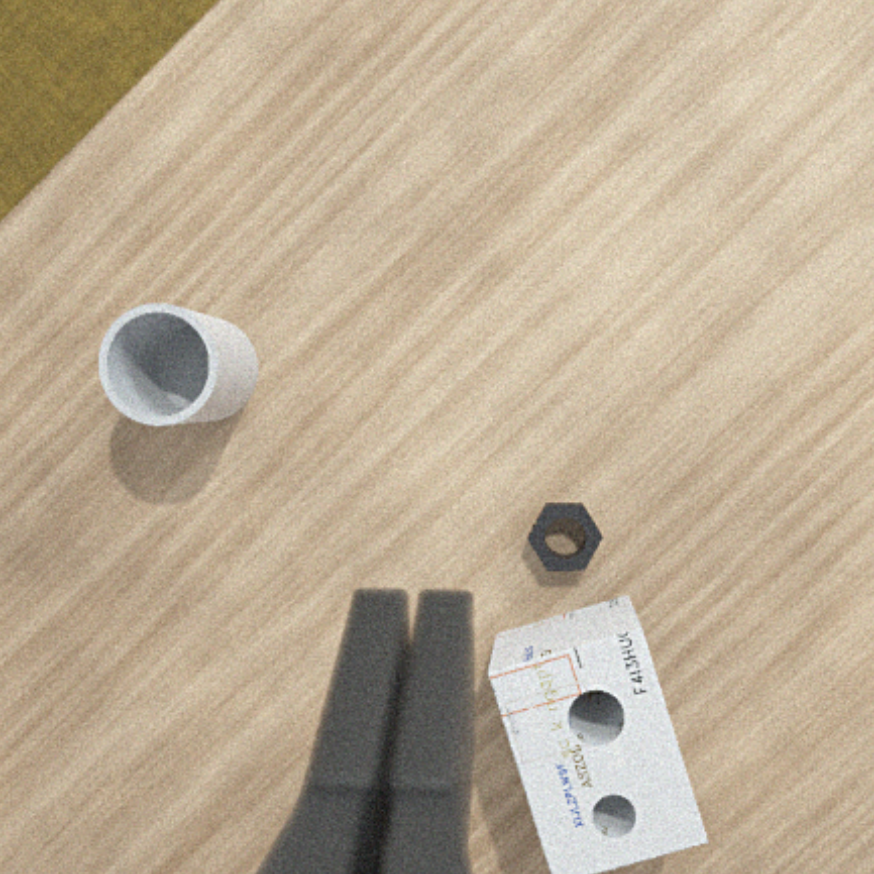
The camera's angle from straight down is 6 deg.
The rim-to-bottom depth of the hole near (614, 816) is 2.3 cm.
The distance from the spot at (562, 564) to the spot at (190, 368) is 16.9 cm.
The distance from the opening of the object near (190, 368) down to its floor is 4.9 cm.
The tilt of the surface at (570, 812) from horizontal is 0 deg.
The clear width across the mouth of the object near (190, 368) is 3.8 cm.
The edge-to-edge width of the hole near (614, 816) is 1.5 cm.
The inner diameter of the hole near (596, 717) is 2.0 cm.
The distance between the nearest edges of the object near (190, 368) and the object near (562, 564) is 12.6 cm.
